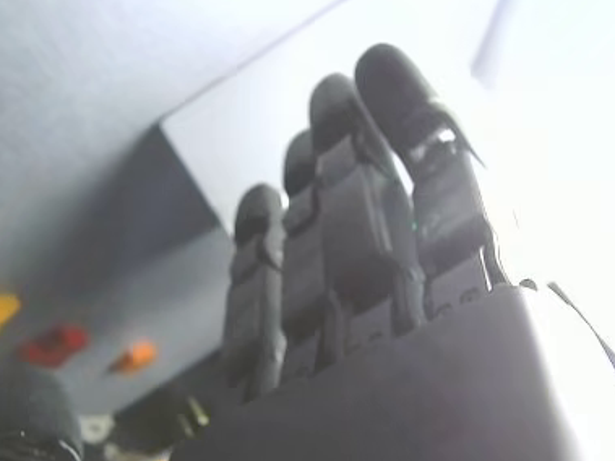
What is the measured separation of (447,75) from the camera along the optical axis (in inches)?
11.10

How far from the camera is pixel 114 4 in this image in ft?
0.699

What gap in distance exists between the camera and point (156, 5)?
0.225 m

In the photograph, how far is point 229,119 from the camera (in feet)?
0.920

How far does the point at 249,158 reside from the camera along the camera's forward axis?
10.74 inches

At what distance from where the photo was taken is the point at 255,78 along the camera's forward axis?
0.287 meters

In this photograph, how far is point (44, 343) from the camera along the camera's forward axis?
16.88 inches

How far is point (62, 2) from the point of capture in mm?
198
